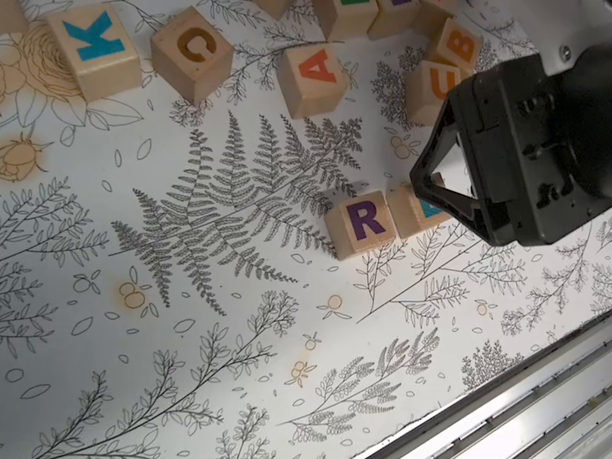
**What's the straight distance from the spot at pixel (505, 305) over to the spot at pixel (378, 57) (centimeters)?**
18.9 cm

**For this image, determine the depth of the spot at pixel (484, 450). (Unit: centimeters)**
29.3 cm

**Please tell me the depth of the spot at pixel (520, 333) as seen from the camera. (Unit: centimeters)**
31.4 cm

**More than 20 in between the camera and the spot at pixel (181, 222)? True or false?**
false

